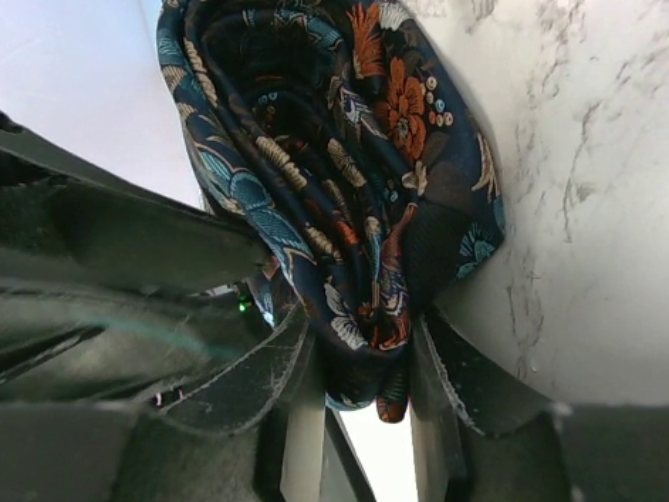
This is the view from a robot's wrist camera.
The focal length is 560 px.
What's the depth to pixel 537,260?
10.3cm.
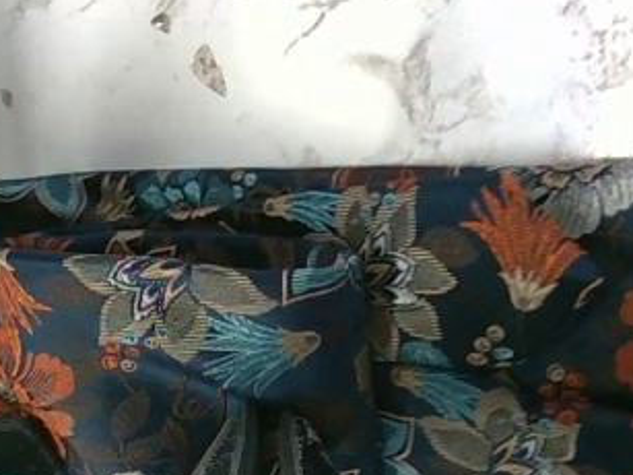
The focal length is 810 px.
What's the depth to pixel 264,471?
13.0cm.
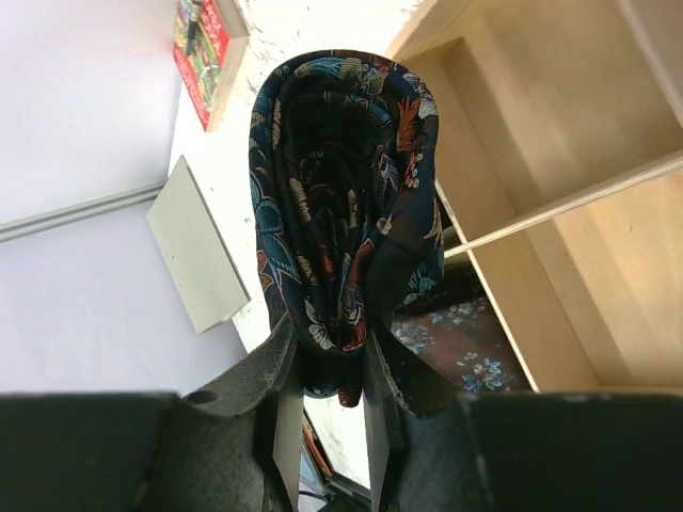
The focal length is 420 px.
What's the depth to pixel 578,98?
19.4cm.
